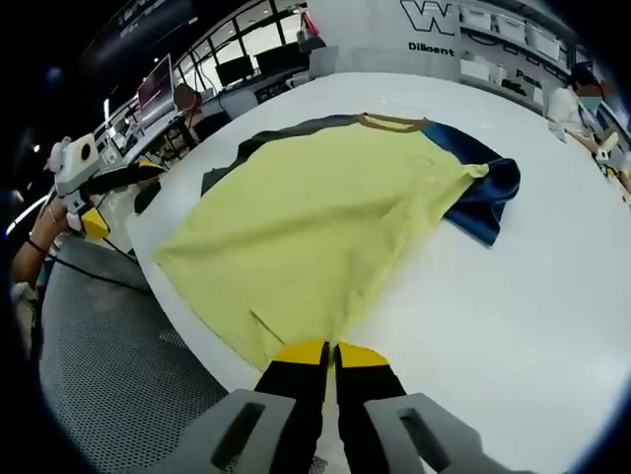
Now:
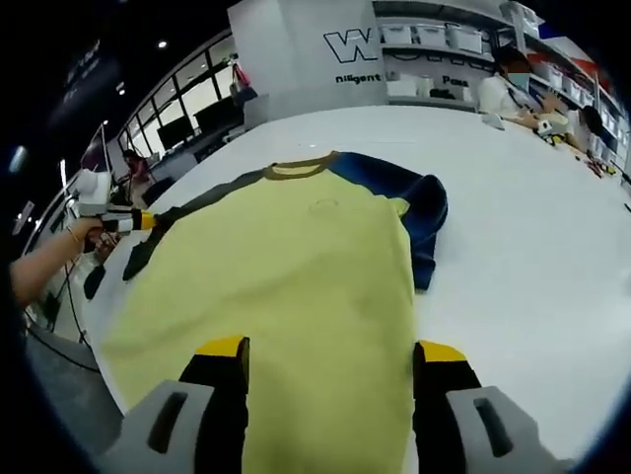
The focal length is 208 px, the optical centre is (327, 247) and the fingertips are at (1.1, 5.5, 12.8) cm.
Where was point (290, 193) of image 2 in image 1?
[382, 141]
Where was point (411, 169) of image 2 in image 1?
[494, 150]
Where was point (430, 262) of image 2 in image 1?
[496, 225]
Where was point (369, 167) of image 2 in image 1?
[459, 140]
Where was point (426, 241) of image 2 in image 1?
[497, 205]
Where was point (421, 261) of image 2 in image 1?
[492, 221]
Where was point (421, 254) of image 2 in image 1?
[493, 214]
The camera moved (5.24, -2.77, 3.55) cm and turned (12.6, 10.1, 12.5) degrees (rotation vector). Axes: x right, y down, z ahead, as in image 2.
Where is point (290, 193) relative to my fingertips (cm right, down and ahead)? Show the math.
Same point in image 1: (382, 141)
Lens distortion: too large to triangulate
Estimated depth ≈ 27.7 cm
Right of the camera ≈ -5.2 cm
Down from the camera ≈ -7.5 cm
Offset = (right, down, depth) - fingertips = (-5.2, -7.5, 27.7) - (1.1, 5.5, 12.8) = (-6.3, -13.0, 14.9) cm
Would closing now pinch that exact spot? no
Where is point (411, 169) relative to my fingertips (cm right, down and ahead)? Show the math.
Same point in image 1: (494, 150)
Lens distortion: too large to triangulate
Estimated depth ≈ 27.5 cm
Right of the camera ≈ 12.4 cm
Down from the camera ≈ -11.5 cm
Offset = (right, down, depth) - fingertips = (12.4, -11.5, 27.5) - (1.1, 5.5, 12.8) = (11.3, -17.0, 14.7) cm
Would closing now pinch that exact spot? no
